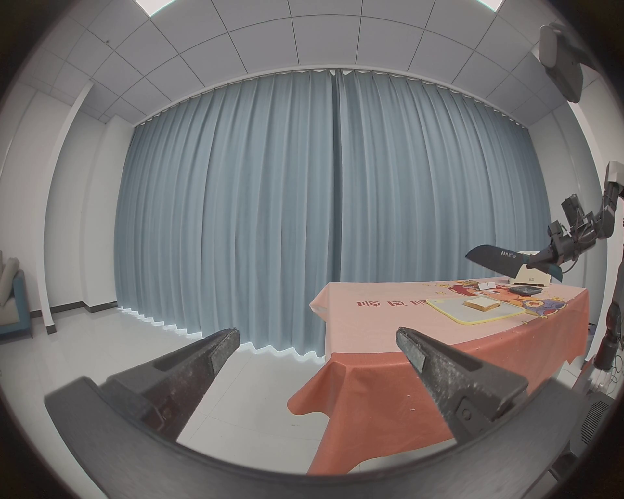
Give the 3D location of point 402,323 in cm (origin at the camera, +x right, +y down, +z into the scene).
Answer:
(19.2, 16.0, 31.4)

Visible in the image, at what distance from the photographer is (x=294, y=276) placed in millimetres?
1314

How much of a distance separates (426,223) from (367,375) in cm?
140.4

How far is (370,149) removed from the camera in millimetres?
1255

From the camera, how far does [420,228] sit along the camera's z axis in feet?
3.99

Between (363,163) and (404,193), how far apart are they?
422 mm

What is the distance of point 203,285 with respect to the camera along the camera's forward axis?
1.38 metres

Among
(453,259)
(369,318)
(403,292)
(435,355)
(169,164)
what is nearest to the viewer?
(435,355)

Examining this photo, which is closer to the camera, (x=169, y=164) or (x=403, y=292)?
(x=403, y=292)

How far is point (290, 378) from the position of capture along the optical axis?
1.04 metres

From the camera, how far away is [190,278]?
4.571ft

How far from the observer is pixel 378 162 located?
1.28m

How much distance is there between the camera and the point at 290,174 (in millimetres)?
1318

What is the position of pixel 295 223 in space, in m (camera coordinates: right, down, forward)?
(-0.128, -0.190, 1.309)

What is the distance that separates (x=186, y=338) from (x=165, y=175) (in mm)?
1763

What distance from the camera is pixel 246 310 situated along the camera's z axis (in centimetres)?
139.2

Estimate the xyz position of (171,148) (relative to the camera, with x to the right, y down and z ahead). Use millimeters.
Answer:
(-1630, -1164, 1436)

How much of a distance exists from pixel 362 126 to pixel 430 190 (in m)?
0.80

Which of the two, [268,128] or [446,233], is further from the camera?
[268,128]

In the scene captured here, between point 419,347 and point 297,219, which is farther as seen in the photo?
point 297,219

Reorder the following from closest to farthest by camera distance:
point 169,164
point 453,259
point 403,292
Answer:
point 403,292 → point 453,259 → point 169,164

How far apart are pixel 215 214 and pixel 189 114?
1.48 meters

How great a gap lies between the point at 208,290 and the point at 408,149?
2.18 m
